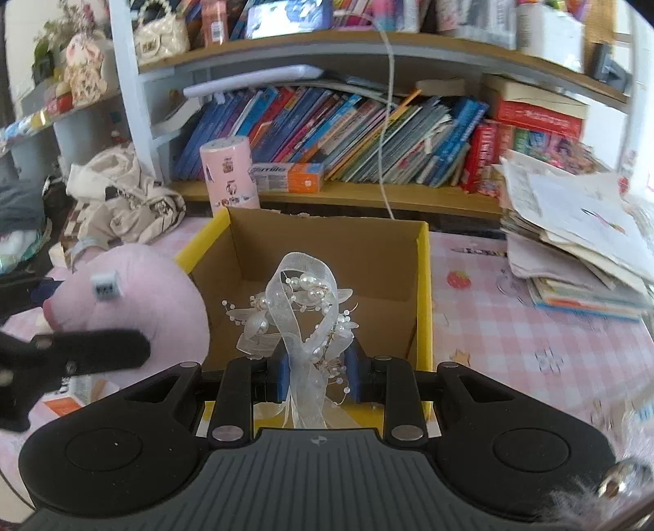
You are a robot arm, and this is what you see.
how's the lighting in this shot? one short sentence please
it's bright, with the right edge looking washed out.
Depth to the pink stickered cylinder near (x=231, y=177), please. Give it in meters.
Approximately 0.448 m.
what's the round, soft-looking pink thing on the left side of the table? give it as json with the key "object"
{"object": "plush toy"}
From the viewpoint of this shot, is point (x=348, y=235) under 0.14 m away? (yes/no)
No.
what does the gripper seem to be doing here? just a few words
handling a beaded ribbon ornament over a box
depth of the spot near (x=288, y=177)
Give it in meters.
Approximately 0.540 m.
